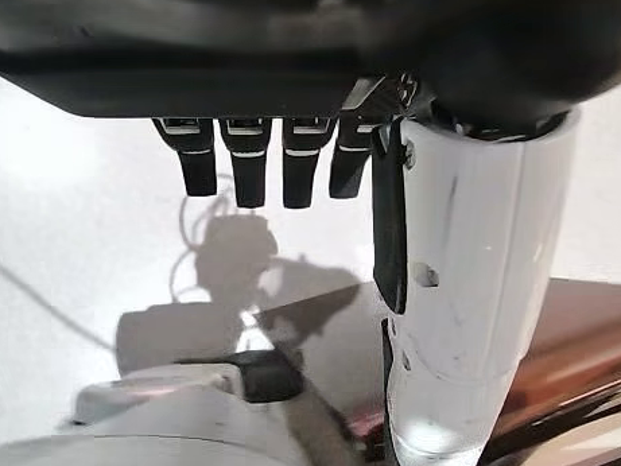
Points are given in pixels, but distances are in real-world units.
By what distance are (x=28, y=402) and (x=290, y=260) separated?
36.5 cm

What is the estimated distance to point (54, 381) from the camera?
1.676 ft

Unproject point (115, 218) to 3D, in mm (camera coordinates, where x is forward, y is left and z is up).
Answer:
(554, 256, 18)

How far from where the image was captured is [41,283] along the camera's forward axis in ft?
1.72

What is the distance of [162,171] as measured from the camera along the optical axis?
578 mm

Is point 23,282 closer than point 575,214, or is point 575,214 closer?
point 23,282

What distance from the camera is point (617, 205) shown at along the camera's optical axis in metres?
0.73

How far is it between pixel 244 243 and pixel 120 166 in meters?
0.19

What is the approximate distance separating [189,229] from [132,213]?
76 mm

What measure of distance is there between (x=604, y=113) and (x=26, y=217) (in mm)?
880

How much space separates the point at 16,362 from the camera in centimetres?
50.5

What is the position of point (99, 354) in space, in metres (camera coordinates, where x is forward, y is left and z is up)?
(0.526, 0.264, -0.152)

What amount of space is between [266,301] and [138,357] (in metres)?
0.18

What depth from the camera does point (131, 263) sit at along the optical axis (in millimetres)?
551

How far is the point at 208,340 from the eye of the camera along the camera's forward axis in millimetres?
557

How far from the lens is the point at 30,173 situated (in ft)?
1.77

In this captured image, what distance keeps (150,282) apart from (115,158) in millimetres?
172

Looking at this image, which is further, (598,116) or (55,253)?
(598,116)

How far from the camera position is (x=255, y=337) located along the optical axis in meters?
0.57

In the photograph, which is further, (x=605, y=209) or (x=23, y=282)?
(x=605, y=209)

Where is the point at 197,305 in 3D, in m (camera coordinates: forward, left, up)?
(0.561, 0.149, -0.094)
